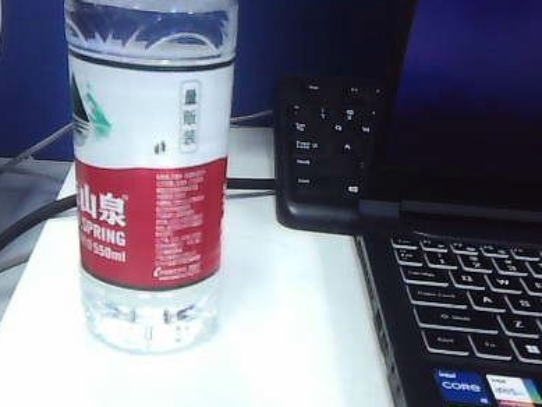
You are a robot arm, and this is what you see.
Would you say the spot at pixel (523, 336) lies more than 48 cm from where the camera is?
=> no
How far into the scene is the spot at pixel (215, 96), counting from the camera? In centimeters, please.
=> 24.1 cm
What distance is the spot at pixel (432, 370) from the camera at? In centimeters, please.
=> 24.5 cm
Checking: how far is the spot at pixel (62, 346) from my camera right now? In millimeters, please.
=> 273 mm
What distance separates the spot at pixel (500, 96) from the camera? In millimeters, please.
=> 350 mm
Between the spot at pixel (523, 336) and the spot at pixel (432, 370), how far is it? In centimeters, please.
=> 5.2 cm
